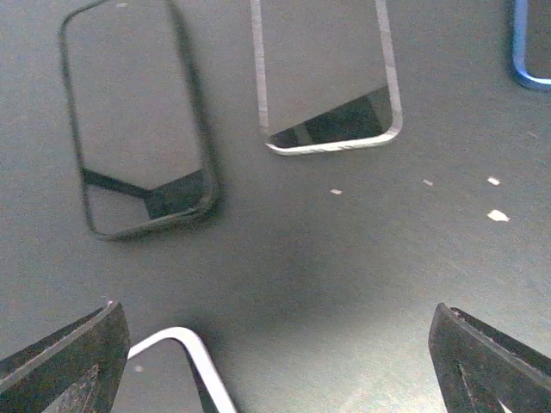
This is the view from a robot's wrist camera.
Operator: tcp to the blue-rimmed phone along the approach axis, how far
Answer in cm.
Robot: 13.4 cm
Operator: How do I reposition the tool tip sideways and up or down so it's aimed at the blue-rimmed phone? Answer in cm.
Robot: right by 13.5 cm and up by 8.6 cm
